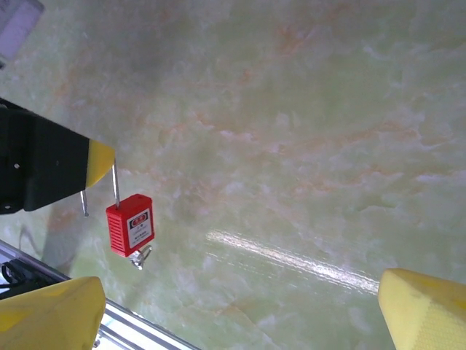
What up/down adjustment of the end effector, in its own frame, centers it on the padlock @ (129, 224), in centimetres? 7.0 centimeters down
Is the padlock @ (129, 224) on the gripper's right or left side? left
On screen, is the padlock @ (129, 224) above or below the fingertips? above
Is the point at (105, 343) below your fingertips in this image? yes
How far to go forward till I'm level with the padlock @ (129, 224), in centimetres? 13.7 centimeters
